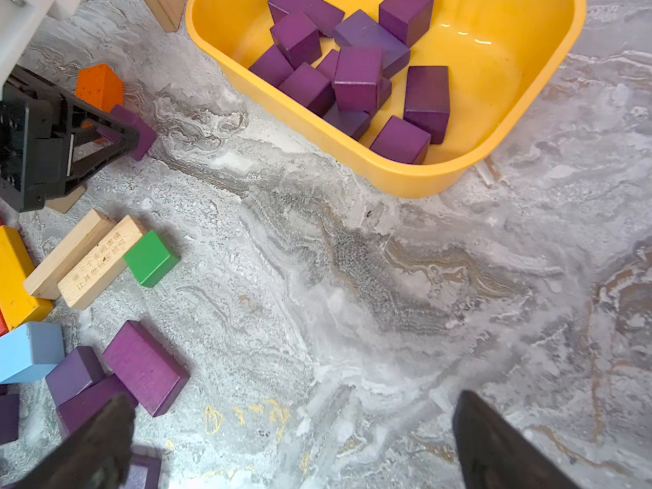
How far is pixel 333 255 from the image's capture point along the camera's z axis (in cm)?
25.0

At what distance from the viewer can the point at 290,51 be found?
0.264 meters

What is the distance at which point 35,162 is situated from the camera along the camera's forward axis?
18.3 centimetres

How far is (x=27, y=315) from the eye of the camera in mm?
249

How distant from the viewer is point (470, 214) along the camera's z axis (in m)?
0.246

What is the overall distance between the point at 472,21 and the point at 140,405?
0.358 m

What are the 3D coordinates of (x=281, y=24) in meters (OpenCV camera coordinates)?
(-0.036, -0.167, 0.267)

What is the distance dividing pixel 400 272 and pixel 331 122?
0.114 meters

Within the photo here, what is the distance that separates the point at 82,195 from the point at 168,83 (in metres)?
0.128

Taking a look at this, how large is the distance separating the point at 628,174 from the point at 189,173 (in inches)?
12.24

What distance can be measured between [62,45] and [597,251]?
0.522m

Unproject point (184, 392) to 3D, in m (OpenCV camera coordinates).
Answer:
(-0.099, 0.095, 0.237)

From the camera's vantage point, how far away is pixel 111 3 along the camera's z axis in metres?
0.352

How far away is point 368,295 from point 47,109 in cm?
22.2

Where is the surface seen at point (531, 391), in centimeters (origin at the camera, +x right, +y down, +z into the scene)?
(11.4, 7.7, 21.7)

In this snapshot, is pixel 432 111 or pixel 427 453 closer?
pixel 427 453

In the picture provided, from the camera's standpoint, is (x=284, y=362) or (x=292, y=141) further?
(x=292, y=141)

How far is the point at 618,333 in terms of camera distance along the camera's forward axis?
0.220 meters

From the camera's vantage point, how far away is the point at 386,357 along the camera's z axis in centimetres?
22.9

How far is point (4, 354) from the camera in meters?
0.227

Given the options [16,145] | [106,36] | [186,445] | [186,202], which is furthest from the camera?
[106,36]

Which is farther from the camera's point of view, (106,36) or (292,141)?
(106,36)

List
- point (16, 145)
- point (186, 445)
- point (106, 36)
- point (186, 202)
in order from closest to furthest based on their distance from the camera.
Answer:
point (16, 145)
point (186, 445)
point (186, 202)
point (106, 36)
